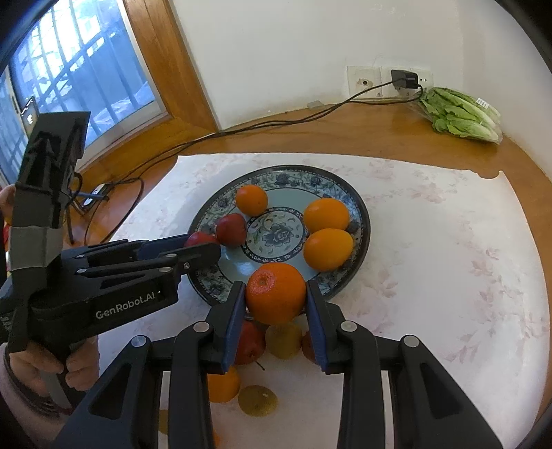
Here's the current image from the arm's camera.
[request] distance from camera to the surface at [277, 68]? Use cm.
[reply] 37.0cm
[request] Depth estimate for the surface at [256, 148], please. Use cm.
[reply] 35.9cm
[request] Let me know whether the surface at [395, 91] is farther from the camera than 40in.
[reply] nope
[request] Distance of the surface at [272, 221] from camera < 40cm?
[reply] yep
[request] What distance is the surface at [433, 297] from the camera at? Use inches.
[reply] 5.1in
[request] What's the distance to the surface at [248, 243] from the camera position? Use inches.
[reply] 8.0in
